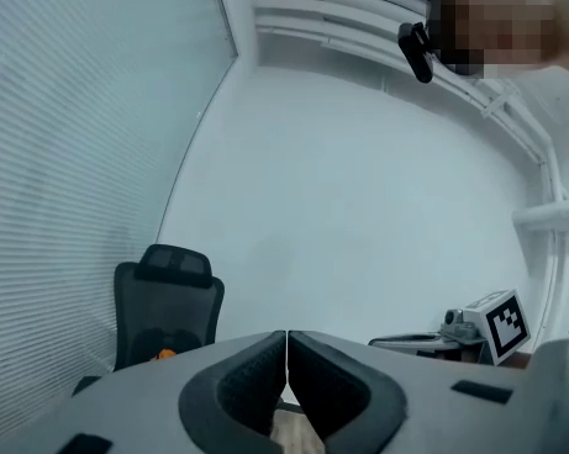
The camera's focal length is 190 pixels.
is the chair @ <172, 295> further away than 40cm from cam
Answer yes or no.
yes
What's the camera depth reading for the spot at pixel <382, 279>?
Somewhere near 106.5cm.
I'd like the distance from the camera to the spot at pixel <222, 252>.
108.4cm or so.
how far away is the spot at pixel <284, 279> from the camera in this shot
Approximately 105.9cm.
